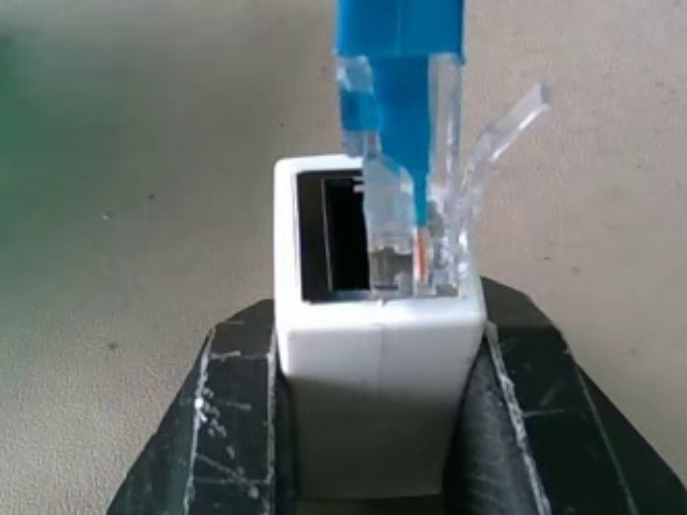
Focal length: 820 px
Query: I need to know if the white coupler at 378,397 is closer than 4 cm to the camera. Reply YES or NO.
Result: NO
Query: Camera-to-point 129,370 range? Roughly is fine.
Result: 10 cm
Query: I need to know: is point 567,104 nearer the camera than point 463,316 is? Reply YES or NO.
Result: NO
Query: Point 86,1 closer than point 206,499? Reply YES or NO.
Result: NO
Query: If I'm looking through this camera, how far away is point 1,370? Roughly is fine.
Result: 10 cm
Query: Point 542,410 is how far from the camera? Roughly is fine.
Result: 7 cm
Query: how far away is the white coupler at 378,397 from point 129,370
Roughly is fine.
Result: 4 cm
